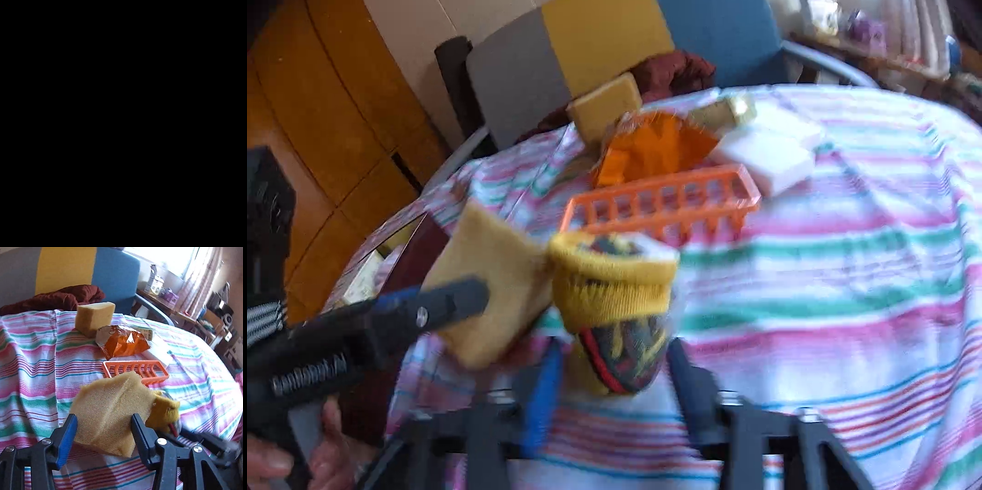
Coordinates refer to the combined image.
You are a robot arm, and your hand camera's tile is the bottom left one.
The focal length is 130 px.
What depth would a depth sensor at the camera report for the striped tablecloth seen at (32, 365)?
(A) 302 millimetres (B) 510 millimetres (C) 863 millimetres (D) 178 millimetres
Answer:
(D)
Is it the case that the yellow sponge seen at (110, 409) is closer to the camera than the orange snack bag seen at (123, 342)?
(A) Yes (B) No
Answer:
(A)
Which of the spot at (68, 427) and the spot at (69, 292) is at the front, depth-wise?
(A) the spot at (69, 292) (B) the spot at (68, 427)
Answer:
(B)
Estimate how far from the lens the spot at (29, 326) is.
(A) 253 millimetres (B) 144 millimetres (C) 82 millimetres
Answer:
(A)
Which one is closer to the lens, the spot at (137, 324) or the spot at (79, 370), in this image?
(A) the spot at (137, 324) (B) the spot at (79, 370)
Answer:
(B)
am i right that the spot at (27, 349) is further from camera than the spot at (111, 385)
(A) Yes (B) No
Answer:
(A)
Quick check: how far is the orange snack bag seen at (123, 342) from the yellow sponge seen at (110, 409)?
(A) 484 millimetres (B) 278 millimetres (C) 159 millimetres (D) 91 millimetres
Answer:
(C)
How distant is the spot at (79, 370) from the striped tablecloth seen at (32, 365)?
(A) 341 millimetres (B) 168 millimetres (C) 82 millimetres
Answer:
(C)
